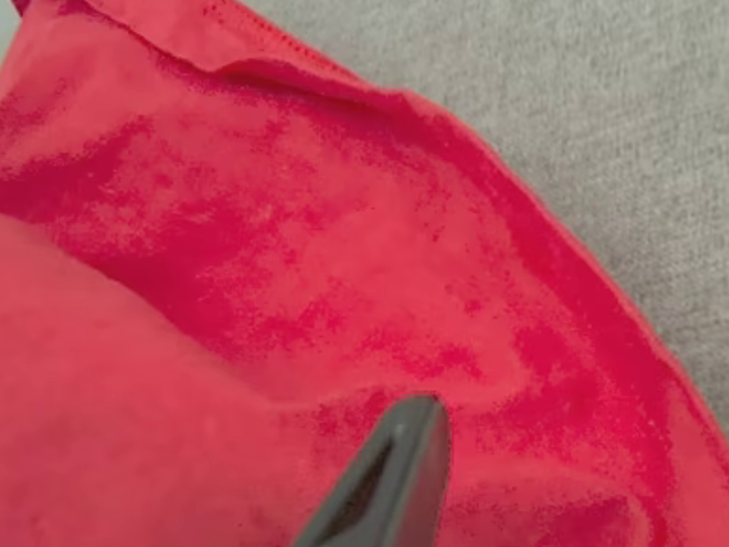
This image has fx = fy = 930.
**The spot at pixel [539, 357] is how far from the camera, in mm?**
about 139 mm

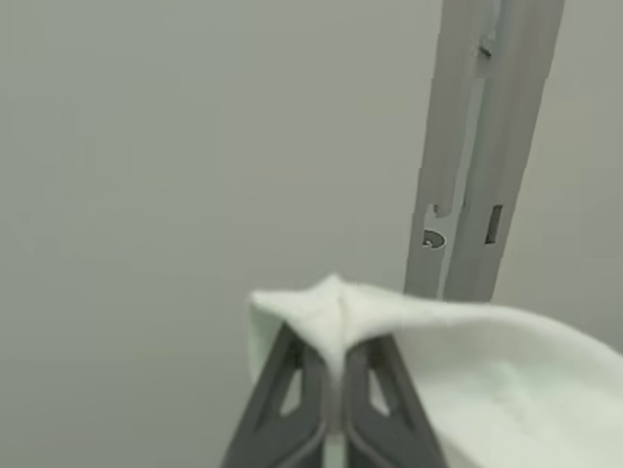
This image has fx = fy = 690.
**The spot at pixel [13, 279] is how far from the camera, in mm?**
about 463 mm

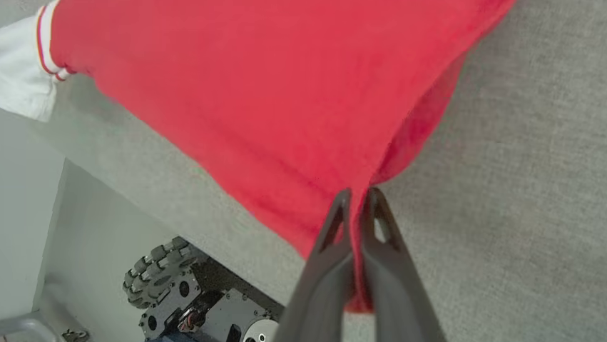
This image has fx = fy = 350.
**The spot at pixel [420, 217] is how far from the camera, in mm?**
about 166 mm

